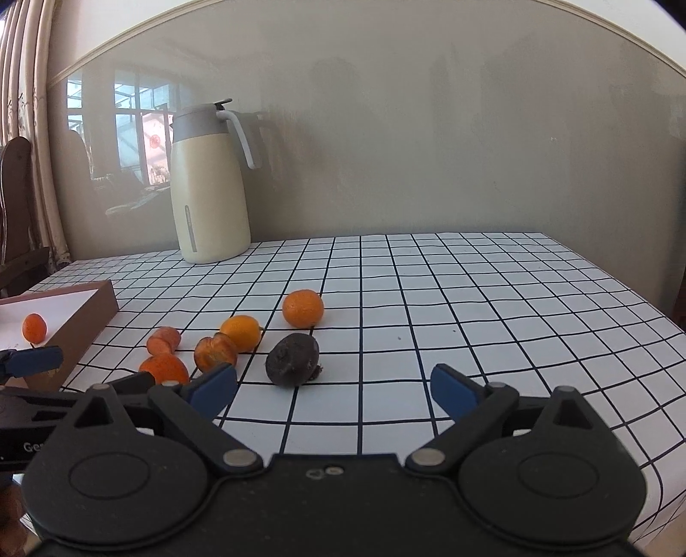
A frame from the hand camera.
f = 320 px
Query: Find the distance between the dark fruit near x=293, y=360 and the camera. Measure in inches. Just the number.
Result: 8.6
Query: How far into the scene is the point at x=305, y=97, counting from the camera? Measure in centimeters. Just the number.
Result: 51.5
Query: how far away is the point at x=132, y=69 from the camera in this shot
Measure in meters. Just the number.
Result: 0.489
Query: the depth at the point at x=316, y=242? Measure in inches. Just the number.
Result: 22.4
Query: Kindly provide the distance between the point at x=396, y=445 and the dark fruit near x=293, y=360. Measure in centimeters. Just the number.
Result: 9.1
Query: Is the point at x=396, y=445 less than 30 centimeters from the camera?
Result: Yes.
